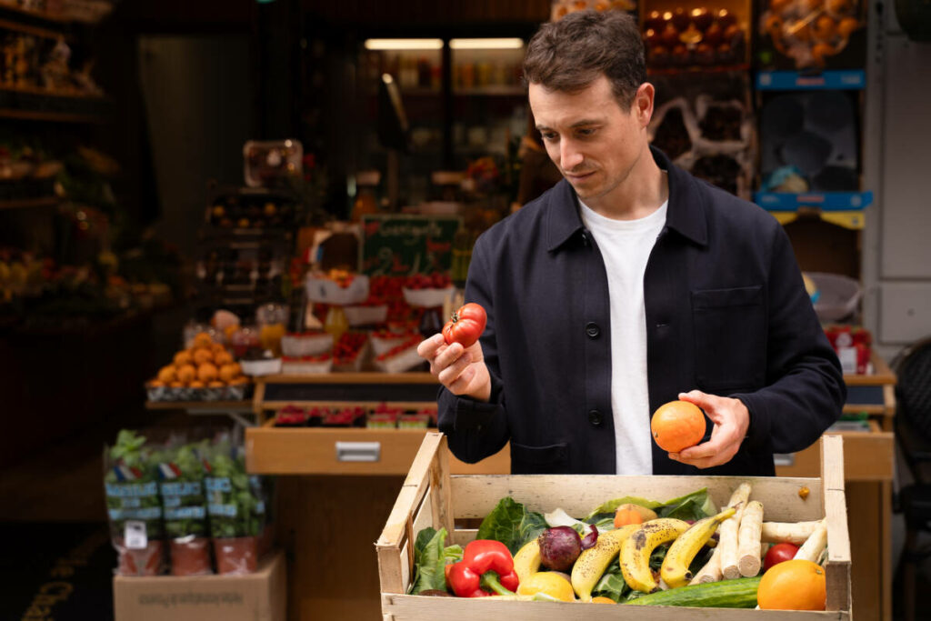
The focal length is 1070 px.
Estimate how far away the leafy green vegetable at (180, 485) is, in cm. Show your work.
Edge pixels: (179, 445), (187, 537)
Real span ≈ 32.0 cm
Apparent span = √((187 - 179)² + (537 - 445)²) = 92 px
Depth = focal length · real span / apparent span = 1070 · 32.0 / 92 = 372.2 cm
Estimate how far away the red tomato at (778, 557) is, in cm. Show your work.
Edge pixels: (762, 563), (798, 547)
Real span ≈ 5.5 cm
Apparent span = √((798 - 762)² + (563 - 547)²) = 39 px
Depth = focal length · real span / apparent span = 1070 · 5.5 / 39 = 150.9 cm
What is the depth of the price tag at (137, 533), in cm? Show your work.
Edge pixels: (135, 520), (135, 549)
Real span ≈ 10.2 cm
Apparent span = 549 - 520 = 29 px
Depth = focal length · real span / apparent span = 1070 · 10.2 / 29 = 376.3 cm
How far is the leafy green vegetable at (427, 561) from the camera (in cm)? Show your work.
Edge pixels: (429, 527), (428, 590)
Real span ≈ 8.9 cm
Apparent span = √((429 - 428)² + (590 - 527)²) = 63 px
Depth = focal length · real span / apparent span = 1070 · 8.9 / 63 = 151.2 cm
